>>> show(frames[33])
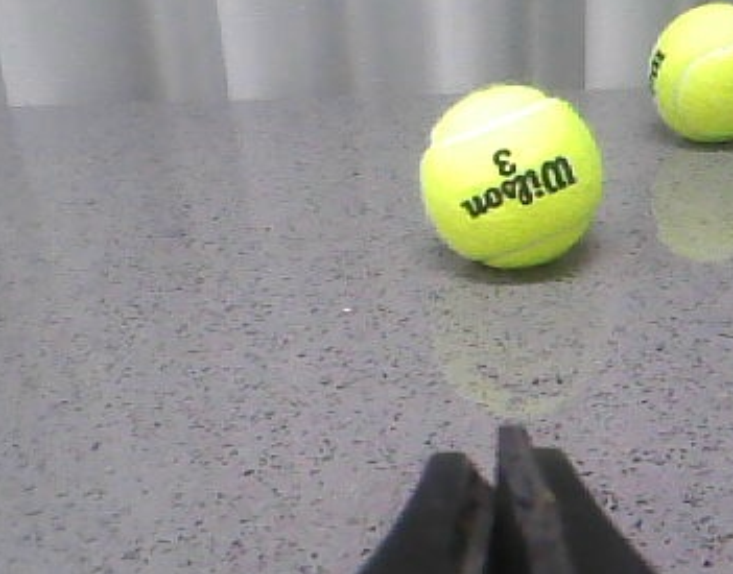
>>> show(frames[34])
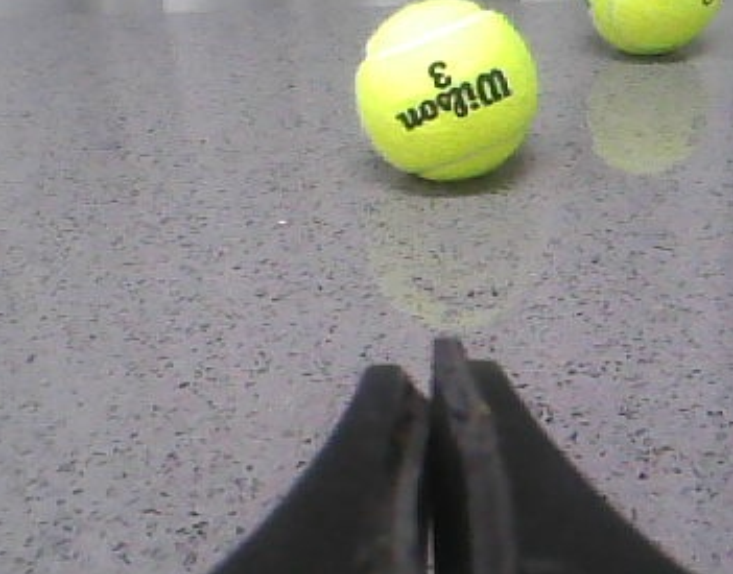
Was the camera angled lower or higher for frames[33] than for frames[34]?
higher

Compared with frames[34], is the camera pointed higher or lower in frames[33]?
higher

